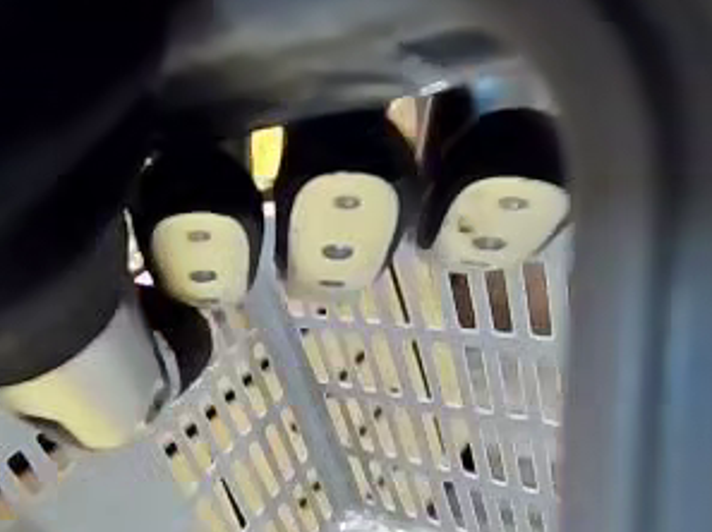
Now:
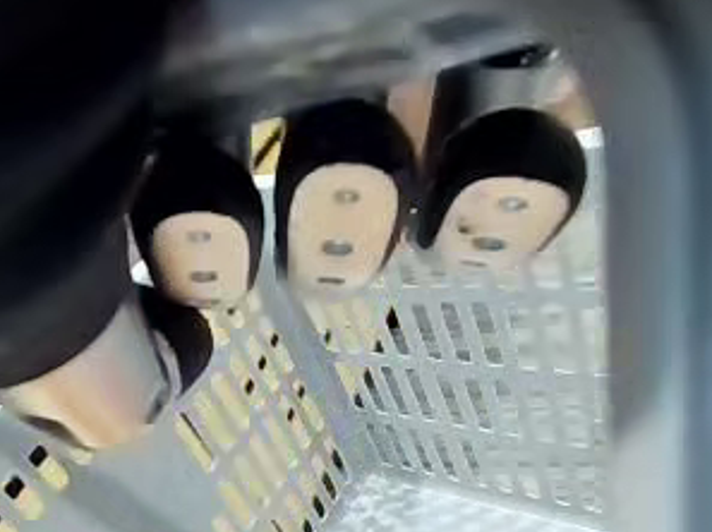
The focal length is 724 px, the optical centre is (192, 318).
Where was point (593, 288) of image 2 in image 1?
hidden
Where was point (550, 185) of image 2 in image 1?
on the gripper
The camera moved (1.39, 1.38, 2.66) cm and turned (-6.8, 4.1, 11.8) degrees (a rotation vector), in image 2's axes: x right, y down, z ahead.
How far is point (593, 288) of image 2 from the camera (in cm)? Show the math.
Match in image 1: hidden, so can't triangulate
Depth ≈ 25.6 cm
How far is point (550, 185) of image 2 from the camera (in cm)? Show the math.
Match in image 1: it moves with the camera, so can't triangulate
Depth ≈ 9.1 cm
